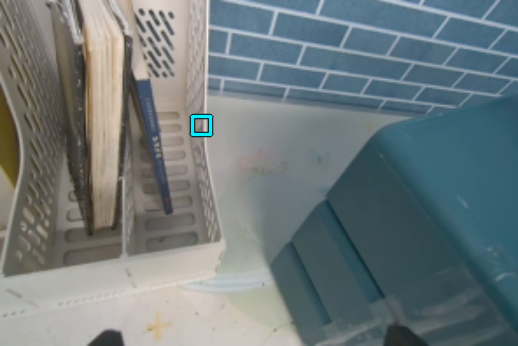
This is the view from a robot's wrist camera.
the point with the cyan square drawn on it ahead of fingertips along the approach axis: 22.8 cm
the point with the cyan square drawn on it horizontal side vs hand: left
